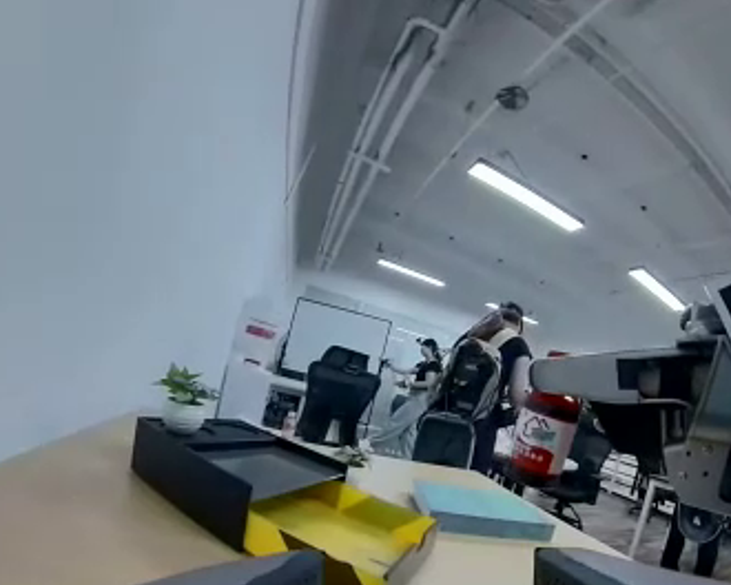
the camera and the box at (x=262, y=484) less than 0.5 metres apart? Yes.
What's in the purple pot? The pot is white; it holds a green plant.
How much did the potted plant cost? The photo can't show what the plant cost.
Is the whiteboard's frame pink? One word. No
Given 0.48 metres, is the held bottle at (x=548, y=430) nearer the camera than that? Yes.
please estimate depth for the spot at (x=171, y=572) About 0.23 metres.
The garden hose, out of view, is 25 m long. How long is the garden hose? 25 m
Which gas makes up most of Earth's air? Nitrogen
